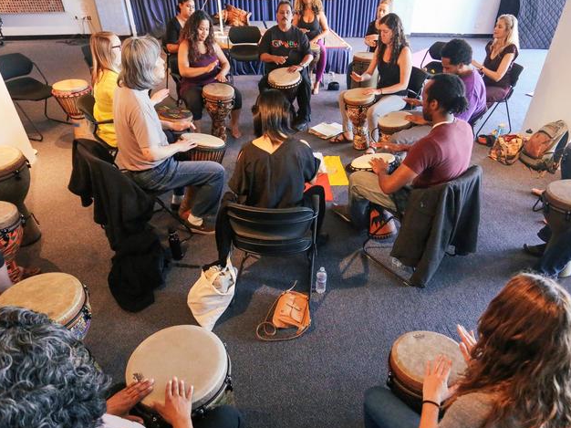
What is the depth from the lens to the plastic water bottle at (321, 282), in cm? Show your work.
Edges: (321, 266), (320, 294)
True size across the line of sight ~ 18.7 cm
Apparent size = sqrt((321 - 320)**2 + (294 - 266)**2) = 28 px
Focal length ~ 430 px
Distance = focal length * true size / apparent size = 430 * 18.7 / 28 = 287.2 cm
